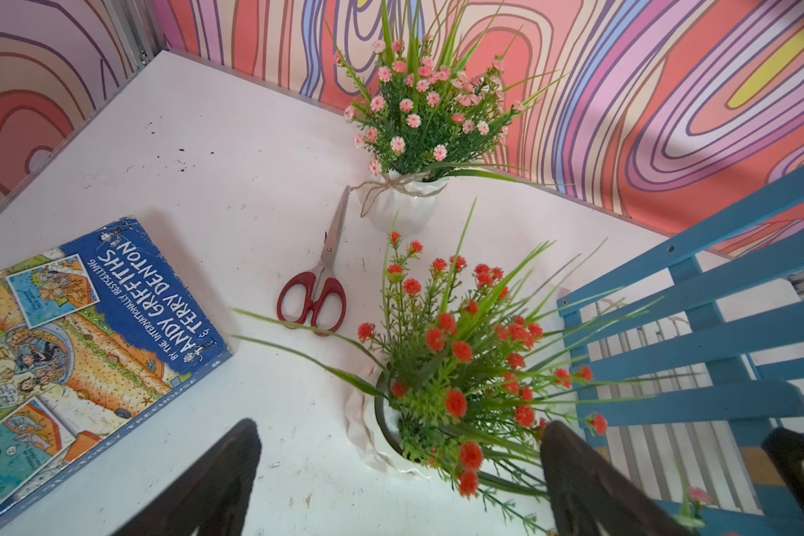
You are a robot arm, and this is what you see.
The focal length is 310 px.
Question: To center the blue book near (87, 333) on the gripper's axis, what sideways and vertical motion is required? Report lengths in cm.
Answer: Move the gripper 21.7cm to the left and 5.0cm down.

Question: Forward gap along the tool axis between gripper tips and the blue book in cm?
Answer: 10.8cm ahead.

